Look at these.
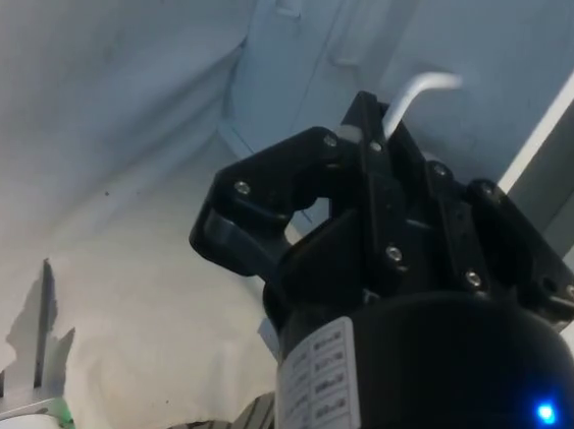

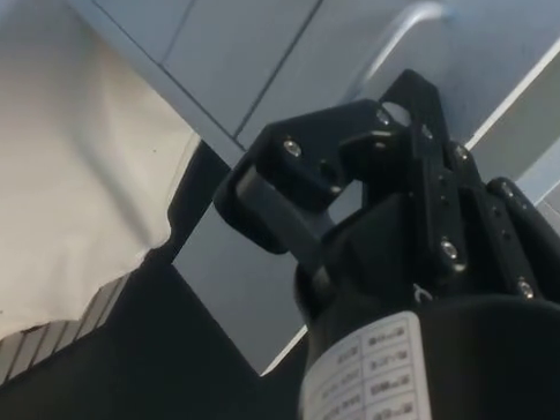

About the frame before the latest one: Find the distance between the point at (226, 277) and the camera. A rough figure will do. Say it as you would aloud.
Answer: seventy-five centimetres
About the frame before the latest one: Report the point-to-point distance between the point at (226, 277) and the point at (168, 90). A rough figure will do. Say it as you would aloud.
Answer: twenty-nine centimetres
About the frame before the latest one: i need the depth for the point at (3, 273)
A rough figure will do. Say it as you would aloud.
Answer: fifty-six centimetres
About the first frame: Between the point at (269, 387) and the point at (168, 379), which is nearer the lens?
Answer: the point at (168, 379)
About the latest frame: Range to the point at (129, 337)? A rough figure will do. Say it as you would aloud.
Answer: one hundred sixteen centimetres
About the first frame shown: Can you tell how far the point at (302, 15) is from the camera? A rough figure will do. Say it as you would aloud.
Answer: forty-six centimetres
